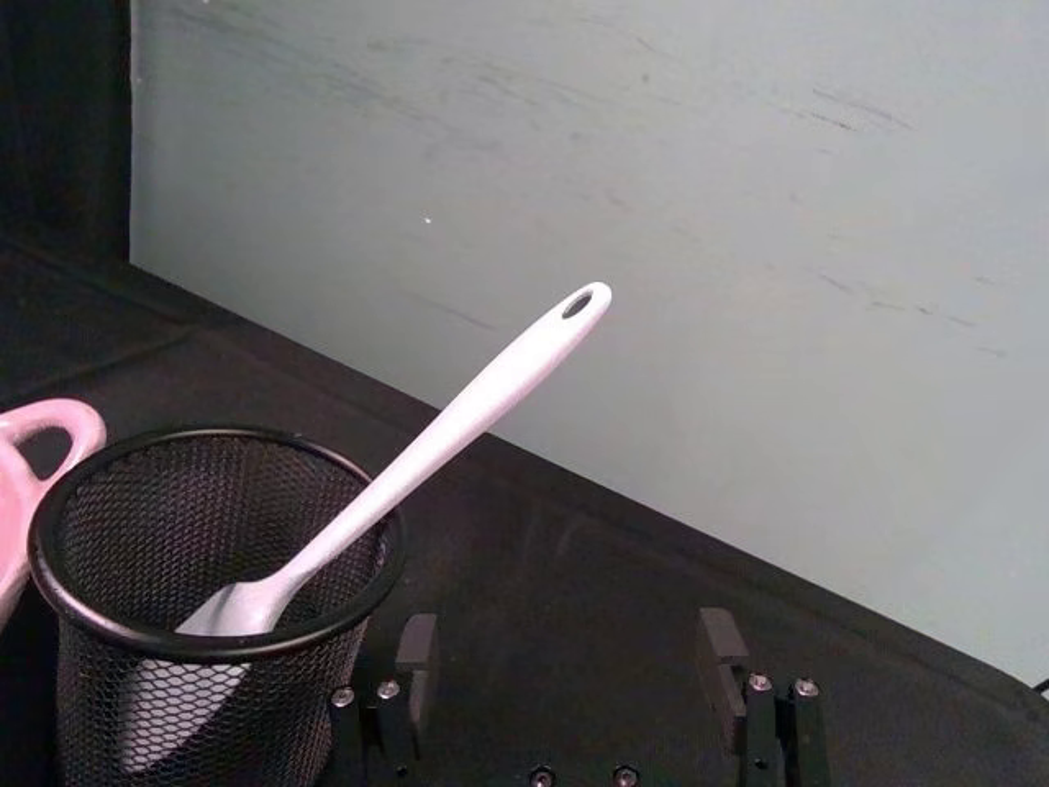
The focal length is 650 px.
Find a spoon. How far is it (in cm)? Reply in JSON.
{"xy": [246, 607], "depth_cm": 19.4}
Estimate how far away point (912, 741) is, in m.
0.32
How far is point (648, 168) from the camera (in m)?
0.65
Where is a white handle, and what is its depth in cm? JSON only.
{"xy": [544, 345], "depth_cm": 18.2}
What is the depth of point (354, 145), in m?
0.73
